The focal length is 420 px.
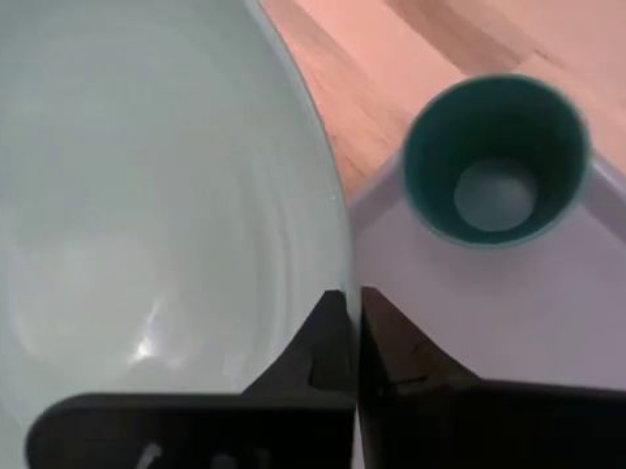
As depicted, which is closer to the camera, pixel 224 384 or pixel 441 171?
pixel 224 384

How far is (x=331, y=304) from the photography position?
0.311ft

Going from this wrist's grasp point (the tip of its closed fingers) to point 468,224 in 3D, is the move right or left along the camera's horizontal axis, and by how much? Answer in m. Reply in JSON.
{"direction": "right", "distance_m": 0.097}

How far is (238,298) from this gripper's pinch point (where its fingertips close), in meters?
0.05

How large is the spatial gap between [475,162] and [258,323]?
208 millimetres

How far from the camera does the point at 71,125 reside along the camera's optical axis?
163mm

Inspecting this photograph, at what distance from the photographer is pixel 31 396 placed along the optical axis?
17.8cm

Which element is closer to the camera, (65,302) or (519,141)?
(65,302)

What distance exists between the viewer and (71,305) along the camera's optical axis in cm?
17.5

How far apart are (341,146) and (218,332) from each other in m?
0.22

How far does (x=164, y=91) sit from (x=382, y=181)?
7.27 inches

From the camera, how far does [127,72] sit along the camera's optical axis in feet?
0.49

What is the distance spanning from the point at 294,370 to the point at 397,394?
0.02 meters

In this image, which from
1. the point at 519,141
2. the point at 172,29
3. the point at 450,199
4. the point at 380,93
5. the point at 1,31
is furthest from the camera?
the point at 380,93

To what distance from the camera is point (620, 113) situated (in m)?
0.26

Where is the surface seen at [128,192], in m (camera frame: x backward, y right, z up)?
(-0.161, -0.072, 0.016)

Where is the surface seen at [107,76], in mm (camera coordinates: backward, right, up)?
(-152, -75, 58)

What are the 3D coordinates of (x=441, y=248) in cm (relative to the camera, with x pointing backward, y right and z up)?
(-29.5, 8.9, -1.0)

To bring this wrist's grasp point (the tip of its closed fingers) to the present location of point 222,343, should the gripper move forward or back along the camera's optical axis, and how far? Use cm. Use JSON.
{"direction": "forward", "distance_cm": 4.2}

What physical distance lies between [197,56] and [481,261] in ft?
0.73

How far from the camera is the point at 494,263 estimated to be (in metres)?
0.28

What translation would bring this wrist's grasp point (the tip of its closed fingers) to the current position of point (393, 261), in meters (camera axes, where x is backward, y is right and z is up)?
(-0.199, 0.051, 0.000)

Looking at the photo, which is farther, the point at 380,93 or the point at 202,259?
the point at 380,93

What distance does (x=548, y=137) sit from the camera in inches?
8.50

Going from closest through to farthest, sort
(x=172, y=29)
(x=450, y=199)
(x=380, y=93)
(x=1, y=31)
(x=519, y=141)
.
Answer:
(x=172, y=29) → (x=1, y=31) → (x=519, y=141) → (x=450, y=199) → (x=380, y=93)

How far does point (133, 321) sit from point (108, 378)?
0.088 ft

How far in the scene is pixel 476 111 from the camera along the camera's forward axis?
0.22 meters
